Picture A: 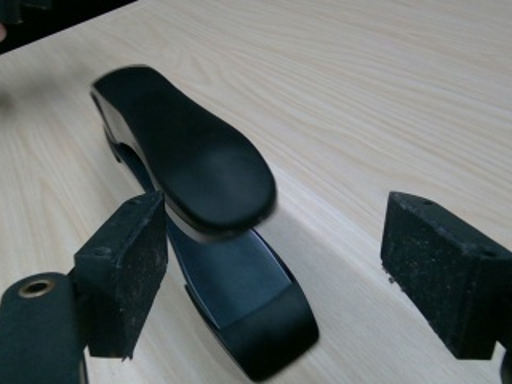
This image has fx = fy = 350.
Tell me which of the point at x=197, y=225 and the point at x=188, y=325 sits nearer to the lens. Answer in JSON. {"value": "point at x=197, y=225"}
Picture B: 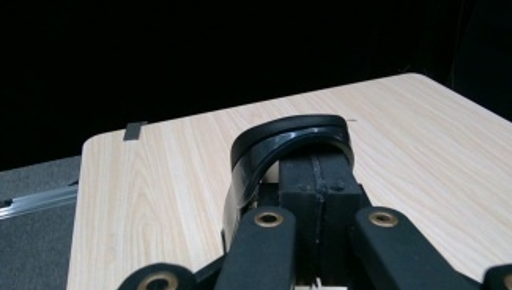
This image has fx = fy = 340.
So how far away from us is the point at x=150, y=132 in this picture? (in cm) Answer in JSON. {"value_cm": 50.5}
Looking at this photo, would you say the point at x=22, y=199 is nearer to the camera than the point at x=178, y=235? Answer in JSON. {"value": false}
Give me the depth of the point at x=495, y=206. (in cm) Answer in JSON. {"value_cm": 35.2}
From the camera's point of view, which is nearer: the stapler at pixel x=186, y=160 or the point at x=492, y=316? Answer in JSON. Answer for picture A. {"value": "point at x=492, y=316"}
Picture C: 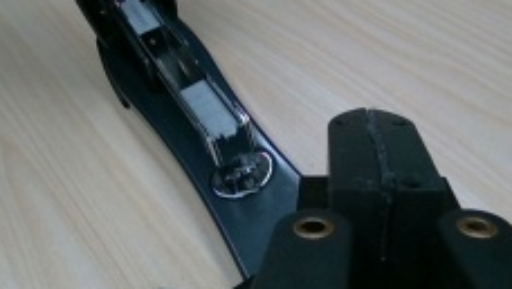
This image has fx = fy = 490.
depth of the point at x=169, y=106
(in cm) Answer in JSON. {"value_cm": 24.2}
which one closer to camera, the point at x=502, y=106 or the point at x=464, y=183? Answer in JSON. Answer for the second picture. {"value": "point at x=464, y=183"}
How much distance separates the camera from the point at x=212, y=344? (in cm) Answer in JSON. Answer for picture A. {"value_cm": 16.9}
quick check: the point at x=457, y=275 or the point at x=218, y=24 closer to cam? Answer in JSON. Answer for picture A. {"value": "point at x=457, y=275"}
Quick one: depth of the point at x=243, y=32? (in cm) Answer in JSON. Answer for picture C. {"value_cm": 29.5}
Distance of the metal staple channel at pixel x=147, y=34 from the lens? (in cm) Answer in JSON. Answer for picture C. {"value_cm": 23.9}
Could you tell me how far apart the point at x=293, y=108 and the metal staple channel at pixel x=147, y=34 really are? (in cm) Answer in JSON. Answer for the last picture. {"value_cm": 7.9}
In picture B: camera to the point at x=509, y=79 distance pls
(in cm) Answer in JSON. {"value_cm": 127.8}
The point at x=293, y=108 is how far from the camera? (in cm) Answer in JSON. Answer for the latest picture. {"value_cm": 25.1}
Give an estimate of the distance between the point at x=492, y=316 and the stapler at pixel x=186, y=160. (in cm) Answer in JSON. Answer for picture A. {"value_cm": 8.6}
